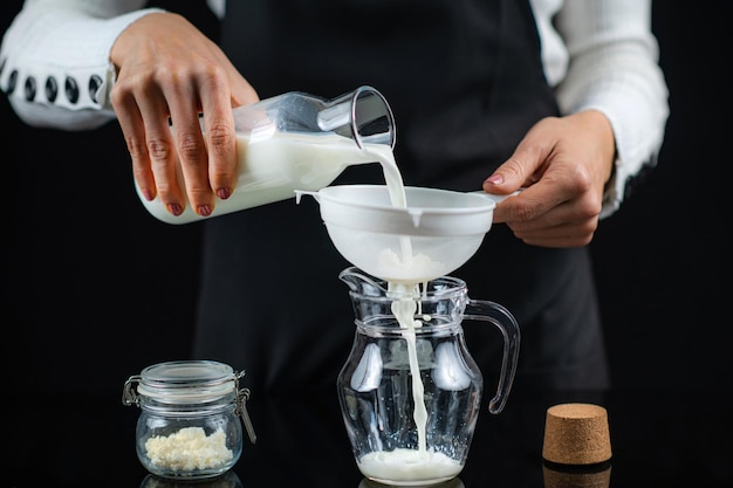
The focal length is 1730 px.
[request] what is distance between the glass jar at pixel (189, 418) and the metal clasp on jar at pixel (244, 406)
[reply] 0.05 m.
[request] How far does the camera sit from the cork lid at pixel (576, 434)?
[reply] 1.32 m.
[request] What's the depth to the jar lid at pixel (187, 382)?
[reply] 1.31 m.
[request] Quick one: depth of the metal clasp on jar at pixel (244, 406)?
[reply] 1.35 m.
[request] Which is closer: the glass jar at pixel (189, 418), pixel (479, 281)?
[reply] The glass jar at pixel (189, 418).
